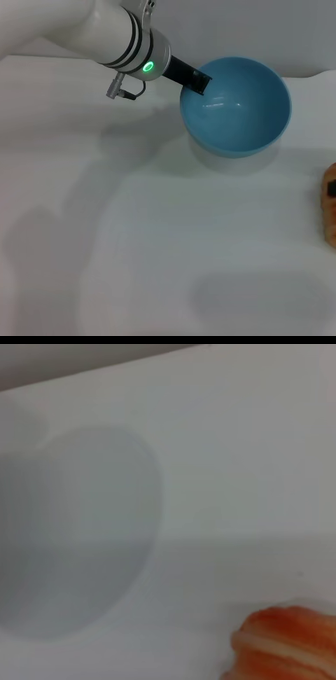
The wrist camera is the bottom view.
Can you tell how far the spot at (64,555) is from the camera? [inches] ~11.2 inches.
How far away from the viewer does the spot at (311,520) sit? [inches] ~9.0 inches.
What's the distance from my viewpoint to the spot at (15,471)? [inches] ~13.5 inches.
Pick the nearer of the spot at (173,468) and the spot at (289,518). The spot at (289,518).
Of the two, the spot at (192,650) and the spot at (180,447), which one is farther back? The spot at (180,447).
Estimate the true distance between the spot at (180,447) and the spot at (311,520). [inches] ~4.0 inches.
